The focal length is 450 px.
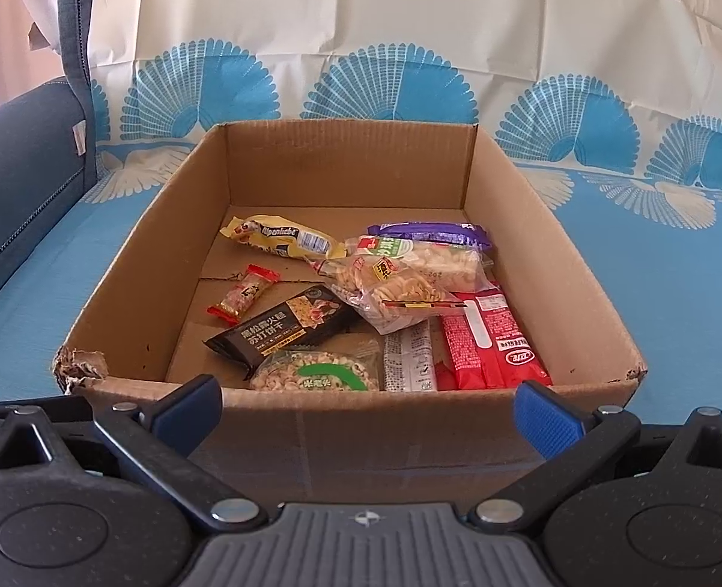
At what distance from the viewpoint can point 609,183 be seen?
0.637 metres

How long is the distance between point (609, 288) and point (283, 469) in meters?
0.396

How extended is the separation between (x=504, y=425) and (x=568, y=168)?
61.4 cm

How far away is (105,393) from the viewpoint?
0.166 meters

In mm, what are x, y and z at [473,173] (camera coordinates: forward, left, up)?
(459, -120, 128)

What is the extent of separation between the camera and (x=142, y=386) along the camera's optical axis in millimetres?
168

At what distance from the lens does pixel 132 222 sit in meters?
0.521

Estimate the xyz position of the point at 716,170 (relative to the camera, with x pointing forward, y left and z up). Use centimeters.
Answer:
(65.3, -69.8, 23.3)

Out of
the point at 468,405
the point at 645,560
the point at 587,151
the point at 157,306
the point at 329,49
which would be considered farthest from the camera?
the point at 587,151

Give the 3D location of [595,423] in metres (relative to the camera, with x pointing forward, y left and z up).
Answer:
(0.085, -0.051, -0.029)

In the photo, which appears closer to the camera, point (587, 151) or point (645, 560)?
point (645, 560)

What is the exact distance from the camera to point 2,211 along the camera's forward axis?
417 mm

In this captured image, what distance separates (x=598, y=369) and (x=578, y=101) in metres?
0.574

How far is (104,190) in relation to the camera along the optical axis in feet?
1.981

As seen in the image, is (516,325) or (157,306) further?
(516,325)

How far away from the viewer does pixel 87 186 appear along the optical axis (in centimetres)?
62.6

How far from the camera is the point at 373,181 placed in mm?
477

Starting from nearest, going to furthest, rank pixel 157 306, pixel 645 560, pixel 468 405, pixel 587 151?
pixel 645 560, pixel 468 405, pixel 157 306, pixel 587 151

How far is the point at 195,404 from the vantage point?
111 millimetres

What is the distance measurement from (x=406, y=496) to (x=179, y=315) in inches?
9.06

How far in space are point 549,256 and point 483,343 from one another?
77 mm

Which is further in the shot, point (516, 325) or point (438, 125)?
point (438, 125)

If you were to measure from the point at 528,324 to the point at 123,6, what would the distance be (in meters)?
0.722
